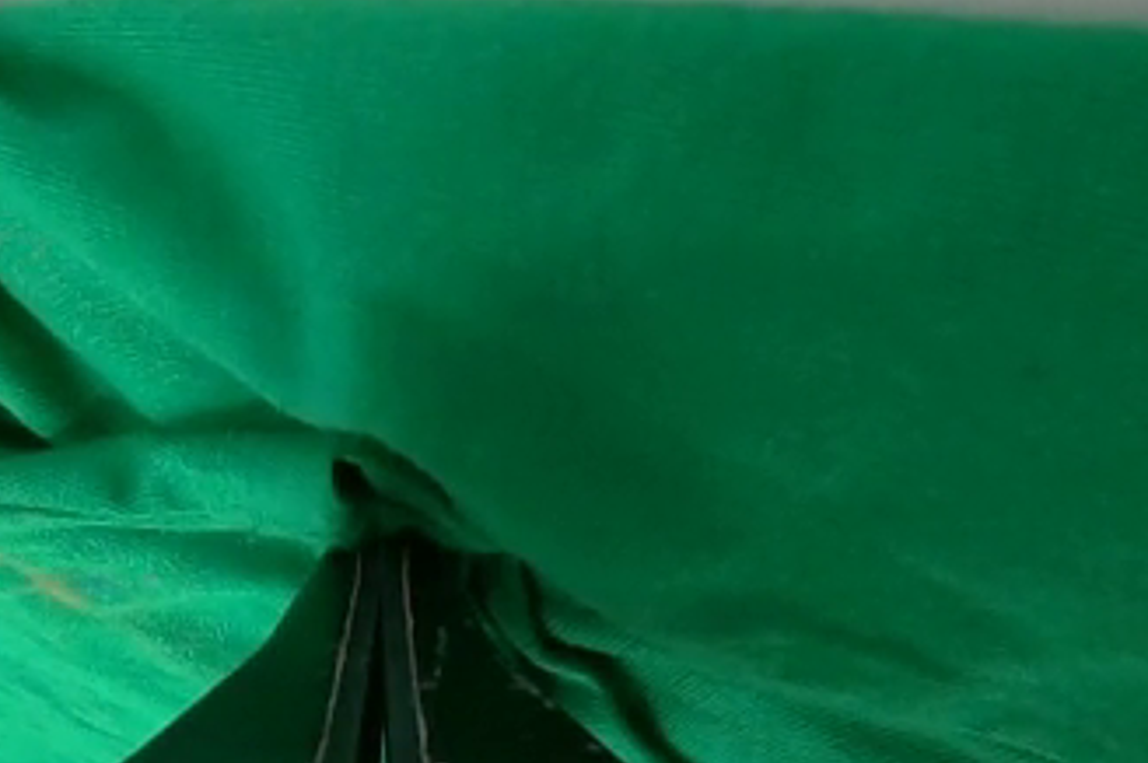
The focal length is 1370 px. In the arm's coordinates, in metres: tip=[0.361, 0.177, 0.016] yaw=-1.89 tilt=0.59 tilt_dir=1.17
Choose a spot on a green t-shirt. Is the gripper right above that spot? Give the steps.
Green t-shirt: at (967, 421)
Spot straight below the gripper: (380, 565)
Error right in the picture ≈ 0.048 m
Error up in the picture ≈ 0.055 m
Picture right, in the arm's axes = (cos(yaw), sin(yaw)) = (cos(-1.89), sin(-1.89)) = (-0.314, -0.949)
Picture up, in the arm's axes = (-sin(yaw), cos(yaw)) = (0.949, -0.314)
Move = error right · picture right + error up · picture up = 0.048 · (-0.314, -0.949) + 0.055 · (0.949, -0.314) = (0.037, -0.063) m
Goal = tip + move = (0.361, 0.177) + (0.037, -0.063) = (0.398, 0.114) m
Length of the move = √(0.037² + (-0.063)²) = 0.073 m
Lined up (within 0.02 m)? 0.073 ≥ 0.02, so no
